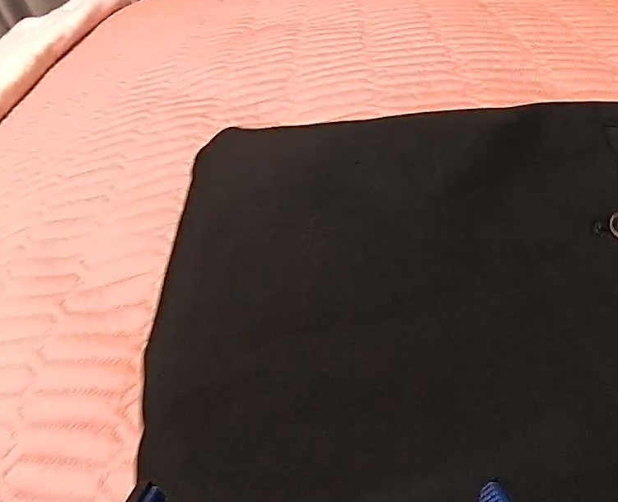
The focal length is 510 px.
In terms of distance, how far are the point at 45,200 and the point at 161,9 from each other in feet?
1.868

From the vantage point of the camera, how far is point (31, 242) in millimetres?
383

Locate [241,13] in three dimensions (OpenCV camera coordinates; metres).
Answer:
(-0.094, -0.337, 0.662)

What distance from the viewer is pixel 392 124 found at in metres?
0.321

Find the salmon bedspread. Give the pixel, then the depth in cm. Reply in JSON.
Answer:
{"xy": [323, 35], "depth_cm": 52.0}

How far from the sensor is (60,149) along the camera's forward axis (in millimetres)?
496

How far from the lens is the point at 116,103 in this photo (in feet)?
1.757

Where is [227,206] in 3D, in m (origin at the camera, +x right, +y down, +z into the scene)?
(-0.048, -0.027, 0.306)

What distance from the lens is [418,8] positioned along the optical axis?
53.5 centimetres

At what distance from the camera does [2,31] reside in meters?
1.453

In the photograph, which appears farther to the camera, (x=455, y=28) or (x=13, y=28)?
(x=13, y=28)

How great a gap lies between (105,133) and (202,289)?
0.995 feet

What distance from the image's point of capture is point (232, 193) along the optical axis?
1.031 ft

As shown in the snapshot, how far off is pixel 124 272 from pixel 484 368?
23.1 cm

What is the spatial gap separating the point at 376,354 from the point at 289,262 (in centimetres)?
7.4

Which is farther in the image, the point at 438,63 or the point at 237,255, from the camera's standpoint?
the point at 438,63

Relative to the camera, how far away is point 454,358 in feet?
0.638

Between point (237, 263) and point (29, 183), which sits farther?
point (29, 183)
